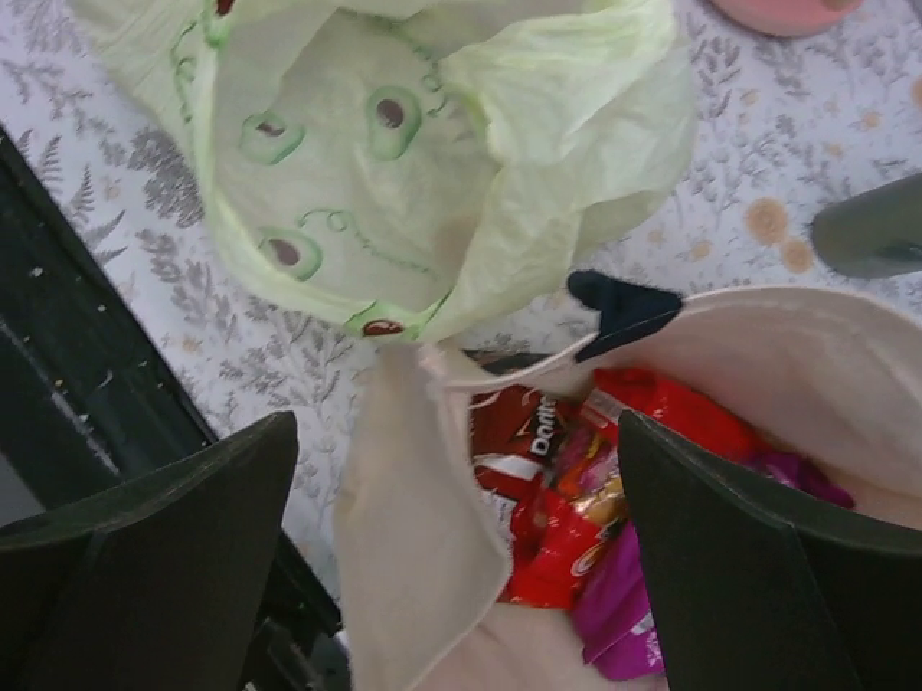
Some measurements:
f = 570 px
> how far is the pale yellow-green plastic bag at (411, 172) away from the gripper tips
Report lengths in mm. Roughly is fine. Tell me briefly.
Around 340 millimeters to the pale yellow-green plastic bag.
